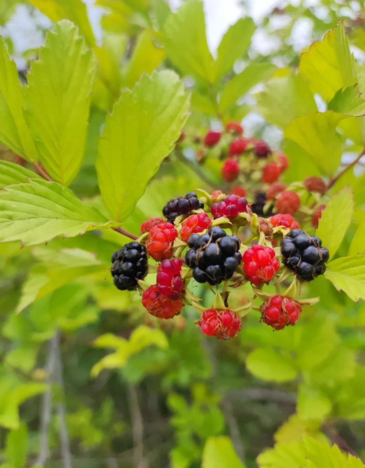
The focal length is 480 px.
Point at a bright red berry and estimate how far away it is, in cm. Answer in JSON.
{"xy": [220, 324], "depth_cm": 12.1}
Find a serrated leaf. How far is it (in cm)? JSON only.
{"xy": [61, 101], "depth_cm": 13.3}
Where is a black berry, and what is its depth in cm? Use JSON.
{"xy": [129, 265], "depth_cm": 12.8}
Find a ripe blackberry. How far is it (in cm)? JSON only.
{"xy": [213, 256], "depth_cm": 11.1}
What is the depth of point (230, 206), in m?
0.125
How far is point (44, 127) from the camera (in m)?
0.135
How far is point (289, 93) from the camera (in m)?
0.163
